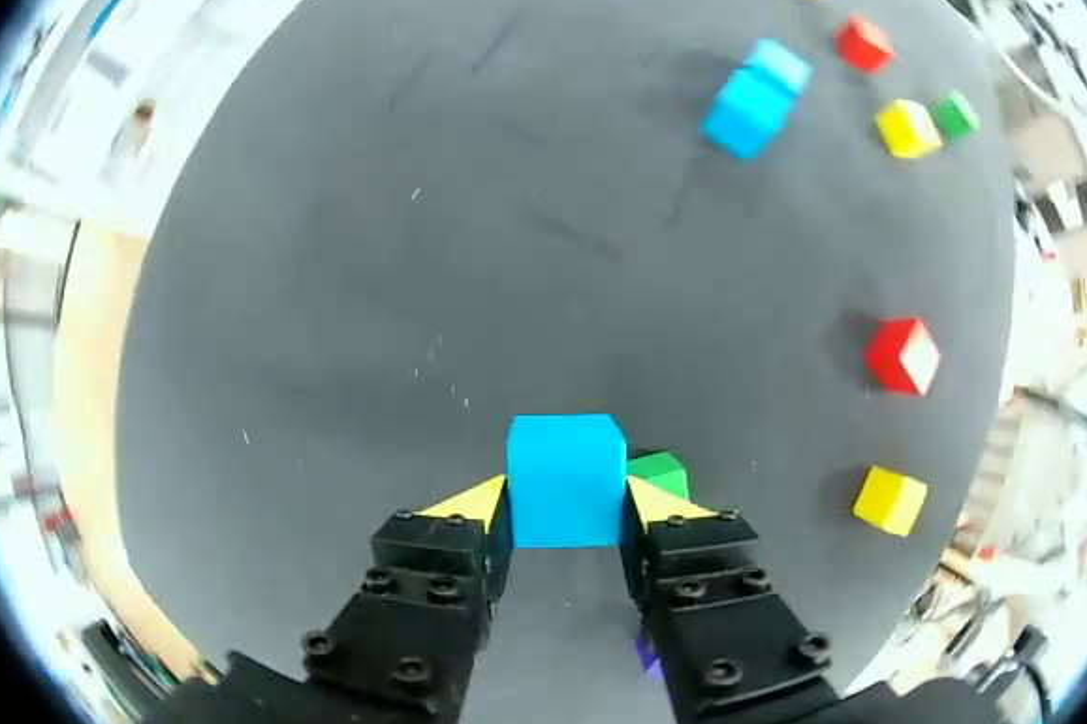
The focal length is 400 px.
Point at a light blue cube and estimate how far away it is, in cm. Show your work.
Location: (567, 478)
Edges: (508, 481), (625, 481)
Apparent span = 625 − 508 = 117 px
Physical span ≈ 3.1 cm
Distance = focal length × physical span / apparent span = 400 × 3.1 / 117 = 10.6 cm
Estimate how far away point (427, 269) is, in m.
0.176
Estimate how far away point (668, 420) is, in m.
0.173
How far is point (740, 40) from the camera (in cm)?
18.4
